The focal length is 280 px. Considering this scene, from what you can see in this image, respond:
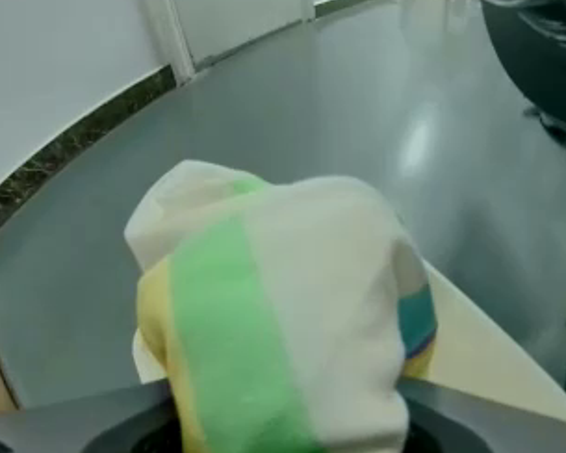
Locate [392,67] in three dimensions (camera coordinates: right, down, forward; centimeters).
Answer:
(39.3, -58.0, 90.1)

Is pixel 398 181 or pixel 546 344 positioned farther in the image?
pixel 398 181

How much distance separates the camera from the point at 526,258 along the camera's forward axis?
0.365 meters

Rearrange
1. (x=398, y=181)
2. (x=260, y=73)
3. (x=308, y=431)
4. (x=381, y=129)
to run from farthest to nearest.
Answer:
(x=260, y=73) → (x=381, y=129) → (x=398, y=181) → (x=308, y=431)

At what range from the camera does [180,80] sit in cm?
100.2

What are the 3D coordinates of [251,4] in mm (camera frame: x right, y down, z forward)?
(-158, -1060, 1140)

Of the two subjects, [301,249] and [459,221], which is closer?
[301,249]

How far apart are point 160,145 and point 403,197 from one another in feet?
2.047

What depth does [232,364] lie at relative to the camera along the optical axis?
5.8 centimetres

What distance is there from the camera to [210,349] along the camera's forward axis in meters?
0.060

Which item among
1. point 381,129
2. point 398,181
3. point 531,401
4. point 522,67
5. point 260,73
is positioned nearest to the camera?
point 531,401

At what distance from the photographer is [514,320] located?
0.310m

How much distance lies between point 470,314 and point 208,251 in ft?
0.738

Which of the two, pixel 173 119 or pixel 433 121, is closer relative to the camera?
pixel 433 121

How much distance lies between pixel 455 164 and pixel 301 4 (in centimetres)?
151.7

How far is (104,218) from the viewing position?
1.847 feet

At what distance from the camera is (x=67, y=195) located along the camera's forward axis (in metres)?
0.645

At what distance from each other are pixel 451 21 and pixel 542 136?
1.491 metres

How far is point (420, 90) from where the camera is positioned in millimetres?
765

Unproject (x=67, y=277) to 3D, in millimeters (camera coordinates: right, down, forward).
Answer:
(-423, 97, 470)

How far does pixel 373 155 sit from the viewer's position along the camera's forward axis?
0.575 metres

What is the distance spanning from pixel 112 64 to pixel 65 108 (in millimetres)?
211

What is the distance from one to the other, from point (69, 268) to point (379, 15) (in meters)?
2.099
